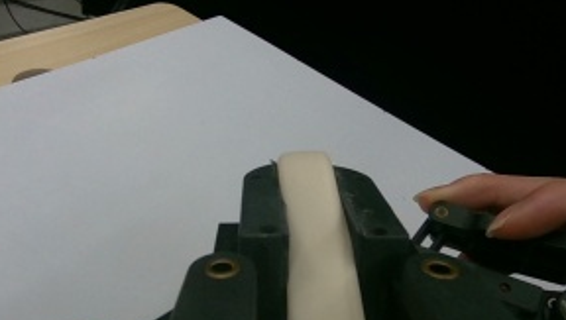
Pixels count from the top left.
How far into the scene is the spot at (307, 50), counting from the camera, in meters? Approximately 1.136 m.
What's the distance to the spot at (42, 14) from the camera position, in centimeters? Approximately 165.4 cm.
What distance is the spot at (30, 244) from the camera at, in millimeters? Approximately 262 mm.
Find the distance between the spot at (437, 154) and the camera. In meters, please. Approximately 0.449 m.
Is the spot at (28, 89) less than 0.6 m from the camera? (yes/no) Yes.
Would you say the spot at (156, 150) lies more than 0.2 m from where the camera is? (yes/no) Yes.
